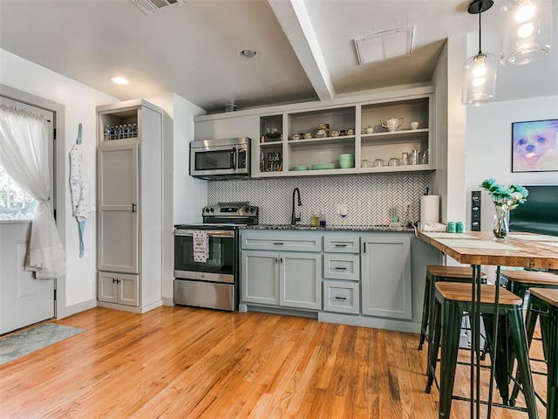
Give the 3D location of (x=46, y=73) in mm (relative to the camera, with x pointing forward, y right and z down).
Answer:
(2812, -2261, -1319)

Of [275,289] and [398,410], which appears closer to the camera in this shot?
[398,410]

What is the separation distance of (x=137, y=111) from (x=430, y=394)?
3545mm

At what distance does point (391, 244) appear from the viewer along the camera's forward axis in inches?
103

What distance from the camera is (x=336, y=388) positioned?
69.0 inches

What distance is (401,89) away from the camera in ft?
10.2

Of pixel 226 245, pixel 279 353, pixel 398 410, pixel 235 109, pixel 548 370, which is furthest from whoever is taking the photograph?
pixel 235 109

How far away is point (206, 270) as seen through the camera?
3.20 m

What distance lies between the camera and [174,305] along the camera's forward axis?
3.30 m

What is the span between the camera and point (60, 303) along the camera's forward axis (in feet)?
9.51

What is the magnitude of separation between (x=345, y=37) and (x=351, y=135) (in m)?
1.01

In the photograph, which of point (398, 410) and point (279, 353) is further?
point (279, 353)

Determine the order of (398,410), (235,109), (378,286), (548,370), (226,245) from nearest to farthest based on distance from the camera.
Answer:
(548,370) → (398,410) → (378,286) → (226,245) → (235,109)

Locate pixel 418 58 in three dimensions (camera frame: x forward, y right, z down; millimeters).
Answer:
(2584, 1251, -1352)

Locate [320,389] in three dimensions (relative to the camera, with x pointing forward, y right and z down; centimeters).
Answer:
(173, 25, 108)

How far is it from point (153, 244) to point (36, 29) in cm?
210

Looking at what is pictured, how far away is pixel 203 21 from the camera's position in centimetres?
210

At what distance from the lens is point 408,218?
3.16 m

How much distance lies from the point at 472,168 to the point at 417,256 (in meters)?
1.96

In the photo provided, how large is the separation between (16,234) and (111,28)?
1.98m

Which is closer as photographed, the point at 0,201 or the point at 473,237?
the point at 473,237

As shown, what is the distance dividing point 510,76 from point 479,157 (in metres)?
1.04

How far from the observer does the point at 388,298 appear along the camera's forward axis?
261cm
